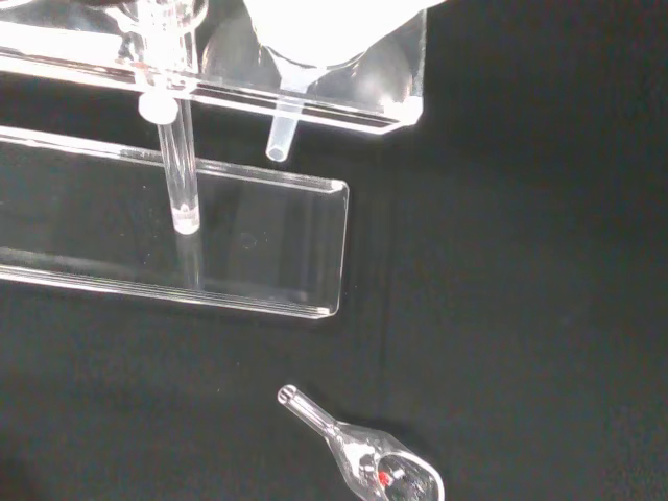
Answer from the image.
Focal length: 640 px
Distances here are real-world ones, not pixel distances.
1. Measure how far the spot at pixel (210,215) and the spot at pixel (598,54) are from each other.
about 0.349 meters
2. Measure how far the spot at pixel (235,151) and the spot at pixel (385,166) are from each other.
about 0.105 meters
3. Measure how far the spot at pixel (113,267) and the spot at pixel (625,399) are from each other.
about 0.328 meters
